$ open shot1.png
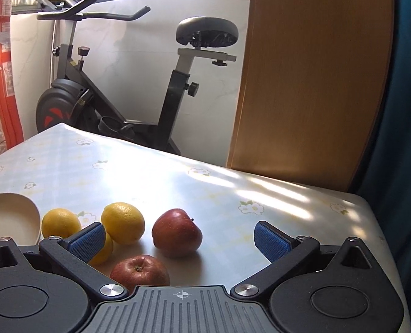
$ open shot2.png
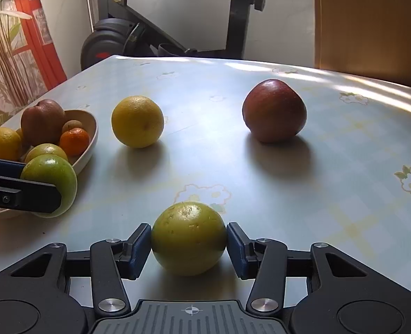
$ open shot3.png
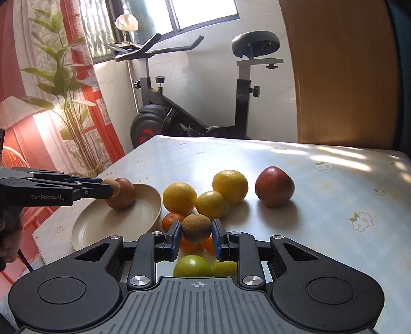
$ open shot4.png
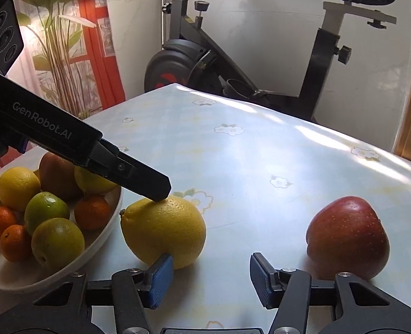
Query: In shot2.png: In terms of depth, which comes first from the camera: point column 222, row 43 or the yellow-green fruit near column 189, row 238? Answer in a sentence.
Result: The yellow-green fruit near column 189, row 238 is in front.
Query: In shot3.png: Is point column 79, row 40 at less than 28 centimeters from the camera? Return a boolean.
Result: False
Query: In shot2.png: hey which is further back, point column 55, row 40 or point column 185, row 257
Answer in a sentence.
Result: That's point column 55, row 40.
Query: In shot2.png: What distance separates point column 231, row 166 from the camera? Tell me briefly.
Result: Depth: 23.8 centimeters.
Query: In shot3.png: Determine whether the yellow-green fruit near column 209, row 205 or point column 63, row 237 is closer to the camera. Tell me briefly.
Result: Should be the yellow-green fruit near column 209, row 205.
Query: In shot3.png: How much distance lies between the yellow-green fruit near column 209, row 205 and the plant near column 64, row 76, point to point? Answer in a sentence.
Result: That's roughly 88.9 centimeters.
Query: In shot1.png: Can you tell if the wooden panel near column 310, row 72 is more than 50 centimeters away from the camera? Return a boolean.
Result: False
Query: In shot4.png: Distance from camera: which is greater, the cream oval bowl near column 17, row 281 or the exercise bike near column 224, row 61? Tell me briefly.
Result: Looks like the exercise bike.
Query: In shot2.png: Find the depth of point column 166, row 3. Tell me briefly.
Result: 105.5 centimeters.
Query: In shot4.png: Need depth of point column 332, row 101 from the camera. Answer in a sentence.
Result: That's 93.5 centimeters.
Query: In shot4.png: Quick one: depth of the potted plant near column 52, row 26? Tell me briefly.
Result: 60.1 centimeters or so.
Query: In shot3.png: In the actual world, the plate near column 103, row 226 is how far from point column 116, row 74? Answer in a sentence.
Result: I'd say 130.0 centimeters.
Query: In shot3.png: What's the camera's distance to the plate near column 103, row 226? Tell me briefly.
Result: Close to 34.3 centimeters.
